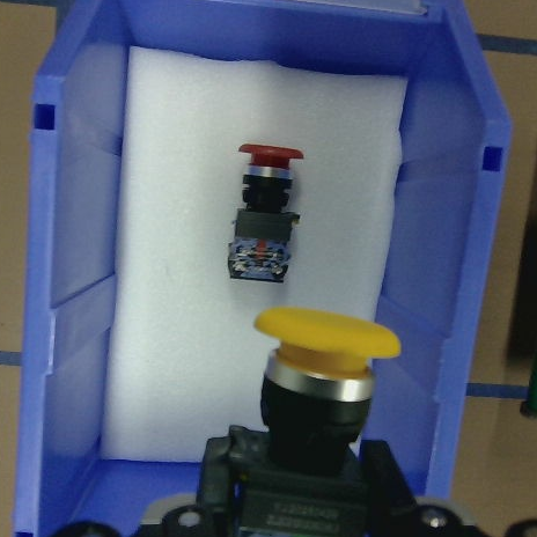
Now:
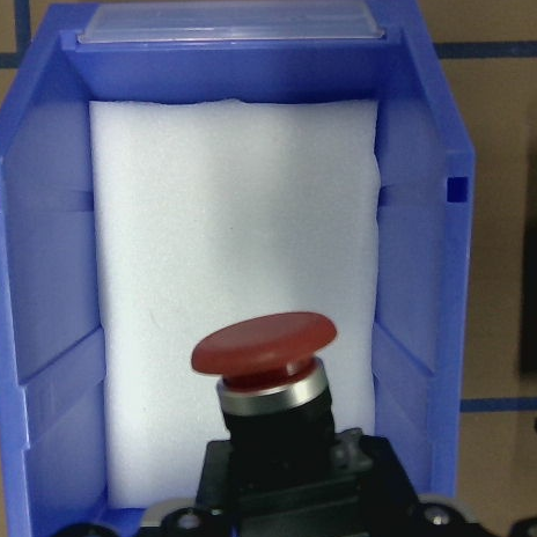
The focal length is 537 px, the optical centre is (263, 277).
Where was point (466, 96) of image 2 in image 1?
hidden
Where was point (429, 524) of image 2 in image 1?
on the gripper
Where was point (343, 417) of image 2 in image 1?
hidden
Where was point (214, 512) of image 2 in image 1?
on the gripper
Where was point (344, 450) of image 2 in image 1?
on the gripper
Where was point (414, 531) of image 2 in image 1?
on the gripper
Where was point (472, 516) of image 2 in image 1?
on the gripper
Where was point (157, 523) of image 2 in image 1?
on the gripper
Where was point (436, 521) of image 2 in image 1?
on the gripper
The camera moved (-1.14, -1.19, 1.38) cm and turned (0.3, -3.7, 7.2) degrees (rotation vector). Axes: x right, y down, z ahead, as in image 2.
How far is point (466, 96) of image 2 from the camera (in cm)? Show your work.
Same point in image 1: hidden, so can't triangulate
Estimated depth ≈ 34.9 cm
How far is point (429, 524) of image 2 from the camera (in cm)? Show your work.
Same point in image 1: it moves with the camera, so can't triangulate
Estimated depth ≈ 10.9 cm
